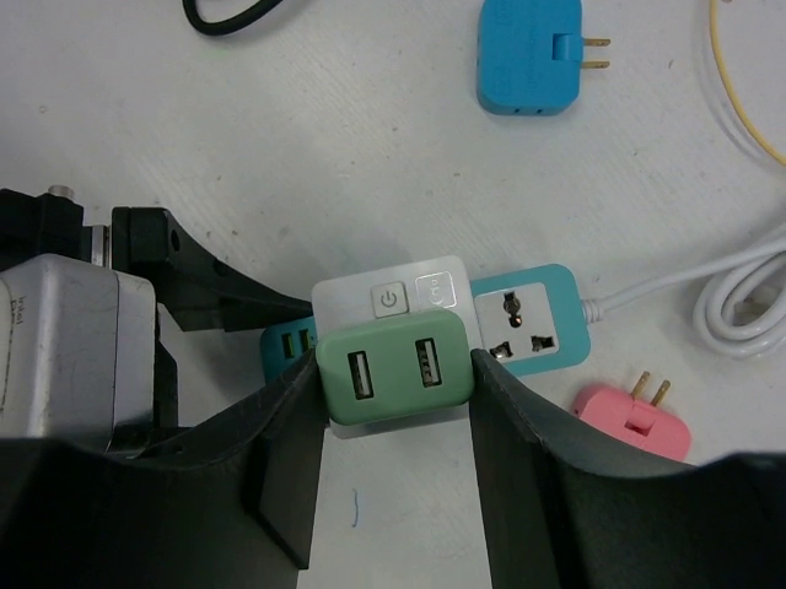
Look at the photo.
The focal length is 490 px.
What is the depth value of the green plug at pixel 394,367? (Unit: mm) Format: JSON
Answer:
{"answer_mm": 127}
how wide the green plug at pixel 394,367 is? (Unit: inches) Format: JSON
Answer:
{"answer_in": 1.0}
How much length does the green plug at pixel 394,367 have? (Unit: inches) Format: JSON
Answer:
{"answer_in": 1.5}
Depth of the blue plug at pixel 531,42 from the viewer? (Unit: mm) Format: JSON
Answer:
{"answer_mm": 258}
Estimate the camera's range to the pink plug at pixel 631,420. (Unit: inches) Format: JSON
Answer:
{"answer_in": 10.6}
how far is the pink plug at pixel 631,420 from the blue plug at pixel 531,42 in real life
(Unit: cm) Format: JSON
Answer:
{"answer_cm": 21.5}
